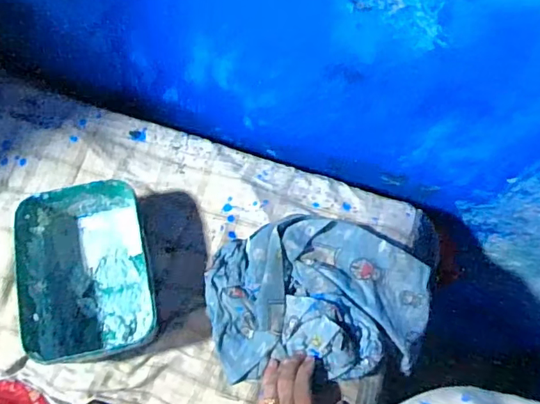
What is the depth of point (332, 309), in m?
0.591
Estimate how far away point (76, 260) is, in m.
0.570
